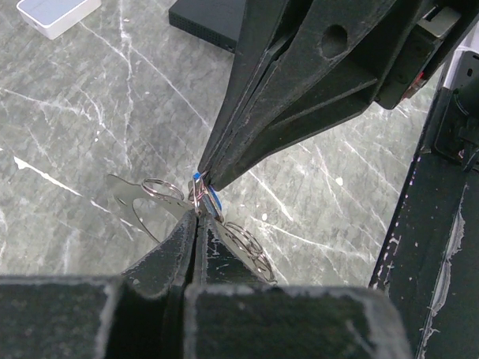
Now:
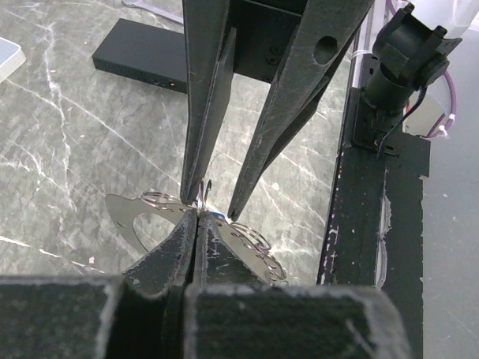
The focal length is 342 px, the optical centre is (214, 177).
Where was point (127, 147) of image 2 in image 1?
[190, 112]
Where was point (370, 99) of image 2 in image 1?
[463, 103]
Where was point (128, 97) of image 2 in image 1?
[198, 59]
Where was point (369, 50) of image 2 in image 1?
[473, 49]
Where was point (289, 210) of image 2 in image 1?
[350, 209]
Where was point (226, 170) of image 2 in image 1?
[290, 155]
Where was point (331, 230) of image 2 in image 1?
[392, 239]
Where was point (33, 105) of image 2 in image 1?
[102, 52]
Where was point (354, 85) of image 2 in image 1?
[446, 85]
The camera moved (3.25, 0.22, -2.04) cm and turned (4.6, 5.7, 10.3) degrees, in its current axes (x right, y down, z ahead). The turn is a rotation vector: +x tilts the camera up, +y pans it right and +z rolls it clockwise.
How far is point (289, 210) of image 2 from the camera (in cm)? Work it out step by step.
Match in image 1: (350, 209)
Lens distortion: small
With the camera's turn undone = (350, 209) rotated by (-4.6, -5.7, -10.3) degrees = (319, 214)
Parallax in x = 319 - 289 = 30 px
Pixels from centre = 319 - 214 = 105 px
Depth = (focal length × move right - pixels from centre × move ahead) / parallax = (342 × 3.25 - 105 × (-2.04)) / 30 = (1111.5 - (-214.2)) / 30 = 1325.7 / 30 = 44.2 cm
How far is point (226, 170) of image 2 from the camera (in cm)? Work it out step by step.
Match in image 1: (290, 155)
Lens distortion: small
With the camera's turn undone = (290, 155) rotated by (-4.6, -5.7, -10.3) degrees = (252, 173)
Parallax in x = 252 - 226 = 26 px
Pixels from centre = 252 - 214 = 38 px
Depth = (focal length × move right - pixels from centre × move ahead) / parallax = (342 × 3.25 - 38 × (-2.04)) / 26 = (1111.5 - (-77.52)) / 26 = 1189.02 / 26 = 45.7 cm
